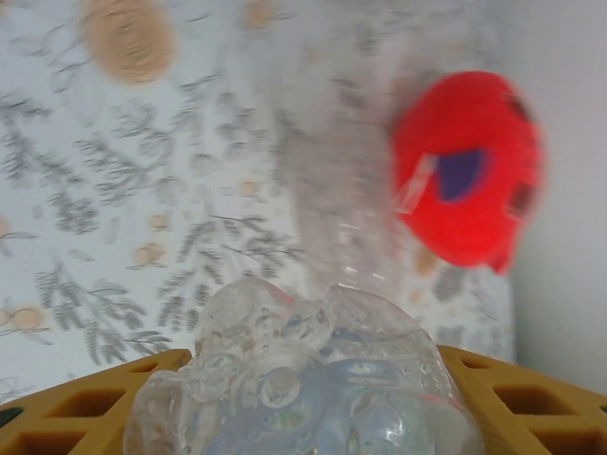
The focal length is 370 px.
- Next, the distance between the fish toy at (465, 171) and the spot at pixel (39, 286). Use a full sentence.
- The estimated distance from the spot at pixel (39, 286) to the fish toy at (465, 171) is 229 millimetres.
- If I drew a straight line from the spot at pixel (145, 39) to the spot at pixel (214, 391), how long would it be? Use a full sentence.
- The estimated distance from the spot at pixel (214, 391) to the spot at pixel (145, 39) is 172 millimetres.
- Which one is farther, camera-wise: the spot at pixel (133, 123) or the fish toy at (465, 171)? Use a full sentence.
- Of the spot at pixel (133, 123) and the fish toy at (465, 171), the more remote from the camera is the fish toy at (465, 171).
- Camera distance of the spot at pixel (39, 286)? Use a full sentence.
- The distance between the camera and the spot at pixel (39, 286) comes out to 178 millimetres.
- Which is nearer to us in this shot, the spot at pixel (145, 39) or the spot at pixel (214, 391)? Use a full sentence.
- Checking the spot at pixel (145, 39) against the spot at pixel (214, 391), the one with less depth is the spot at pixel (214, 391).
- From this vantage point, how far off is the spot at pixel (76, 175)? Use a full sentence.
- In camera coordinates, the spot at pixel (76, 175) has a depth of 174 millimetres.
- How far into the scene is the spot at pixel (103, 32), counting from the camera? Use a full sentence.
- The spot at pixel (103, 32) is at a depth of 164 millimetres.
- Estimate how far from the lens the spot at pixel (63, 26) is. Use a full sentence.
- Seen from the camera, the spot at pixel (63, 26) lies at a depth of 155 millimetres.
